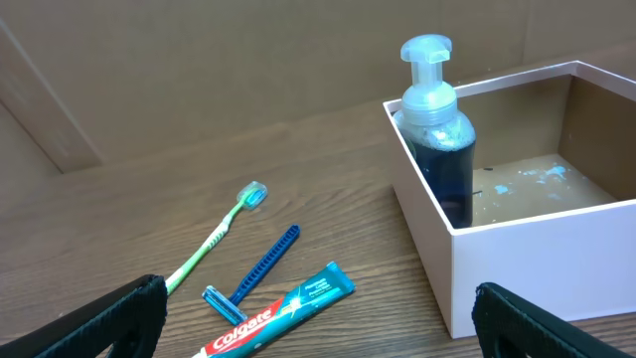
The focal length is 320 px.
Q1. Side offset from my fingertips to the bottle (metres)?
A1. Close to 0.090 m to the right.

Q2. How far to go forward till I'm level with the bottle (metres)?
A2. 0.168 m or so.

